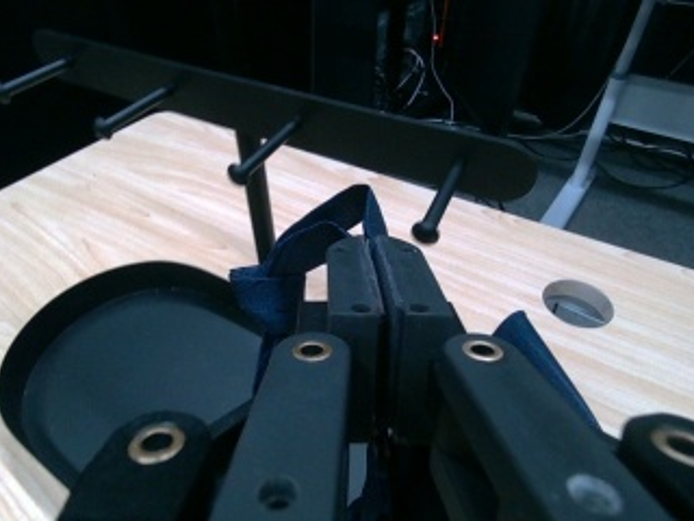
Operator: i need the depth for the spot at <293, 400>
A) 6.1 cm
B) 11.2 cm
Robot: A
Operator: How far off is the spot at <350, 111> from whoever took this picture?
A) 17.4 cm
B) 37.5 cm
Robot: A
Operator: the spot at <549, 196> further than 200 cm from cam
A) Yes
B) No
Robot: B
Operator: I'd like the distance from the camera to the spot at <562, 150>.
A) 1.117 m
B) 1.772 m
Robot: B
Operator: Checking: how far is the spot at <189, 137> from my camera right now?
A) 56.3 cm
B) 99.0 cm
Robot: A
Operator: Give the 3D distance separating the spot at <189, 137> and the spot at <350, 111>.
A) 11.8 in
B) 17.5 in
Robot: B
